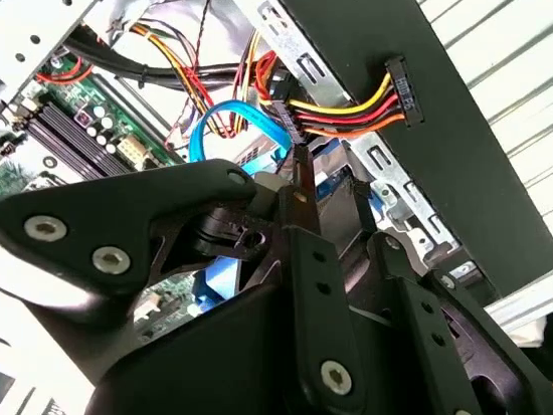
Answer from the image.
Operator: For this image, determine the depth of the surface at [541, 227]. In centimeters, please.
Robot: 17.8 cm.
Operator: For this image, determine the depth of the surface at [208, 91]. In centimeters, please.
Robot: 26.4 cm.
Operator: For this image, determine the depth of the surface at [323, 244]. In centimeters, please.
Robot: 9.8 cm.
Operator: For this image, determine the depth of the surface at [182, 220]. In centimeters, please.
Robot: 9.3 cm.
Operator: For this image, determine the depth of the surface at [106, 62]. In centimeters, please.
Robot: 24.0 cm.
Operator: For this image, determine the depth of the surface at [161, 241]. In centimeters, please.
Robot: 9.1 cm.
